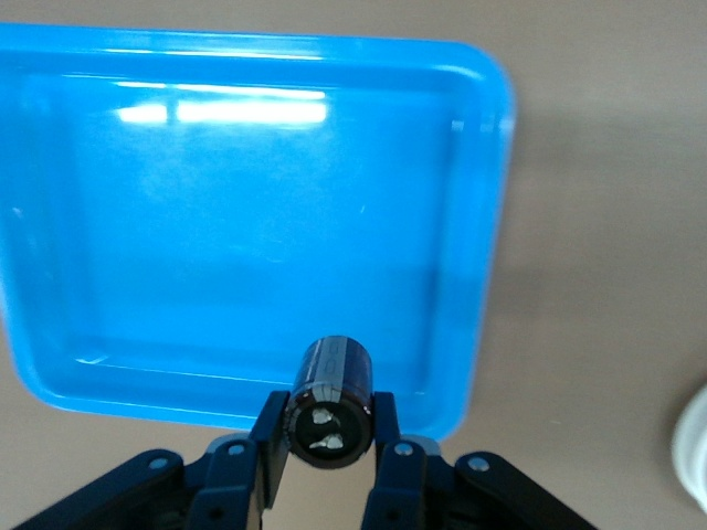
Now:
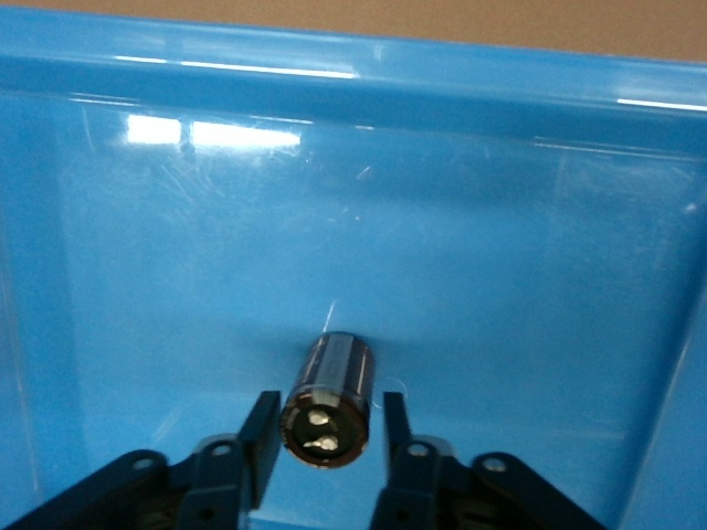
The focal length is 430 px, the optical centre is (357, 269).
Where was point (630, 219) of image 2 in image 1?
[401, 131]
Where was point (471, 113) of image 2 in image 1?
[292, 71]
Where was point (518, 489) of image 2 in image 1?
on the gripper
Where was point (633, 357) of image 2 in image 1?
[419, 219]
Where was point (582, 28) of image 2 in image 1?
[356, 20]
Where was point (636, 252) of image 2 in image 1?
[409, 151]
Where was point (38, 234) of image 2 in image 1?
[56, 161]
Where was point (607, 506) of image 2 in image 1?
[420, 321]
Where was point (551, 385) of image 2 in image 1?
[374, 241]
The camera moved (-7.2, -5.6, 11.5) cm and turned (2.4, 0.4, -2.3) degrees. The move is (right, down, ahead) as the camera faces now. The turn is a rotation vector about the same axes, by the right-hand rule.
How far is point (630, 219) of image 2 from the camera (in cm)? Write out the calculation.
Same point in image 1: (401, 131)
Lens distortion: small
Without the rotation = (401, 131) rotated by (-2.4, -0.4, 2.3) degrees = (403, 152)
Disparity in x = 403 − 630 = -227 px
Pixels from centre = 403 − 357 = 46 px
Depth = (focal length × move right − pixels from centre × move ahead) / disparity = (430 × (-7.2) − 46 × 11.5) / (-227) = (-3096 − 529) / (-227) = -3625 / (-227) = 16.0 cm
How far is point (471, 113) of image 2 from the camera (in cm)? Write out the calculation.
Same point in image 1: (292, 71)
Lens distortion: small
Without the rotation = (292, 71) rotated by (-2.4, -0.4, 2.3) degrees = (298, 90)
Disparity in x = 298 − 471 = -173 px
Pixels from centre = 298 − 357 = -59 px
Depth = (focal length × move right − pixels from centre × move ahead) / disparity = (430 × (-7.2) − (-59) × 11.5) / (-173) = (-3096 − (-678.5)) / (-173) = -2417.5 / (-173) = 14.0 cm
